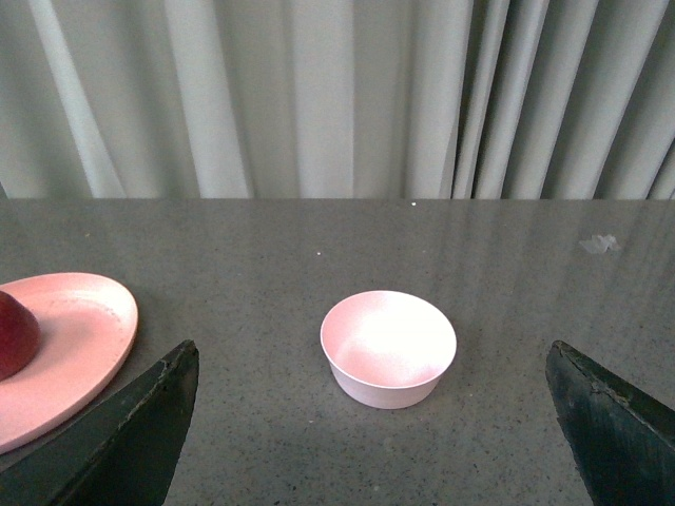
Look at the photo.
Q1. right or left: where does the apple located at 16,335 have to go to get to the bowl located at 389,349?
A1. Right

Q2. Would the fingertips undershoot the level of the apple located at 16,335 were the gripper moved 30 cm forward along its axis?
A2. No

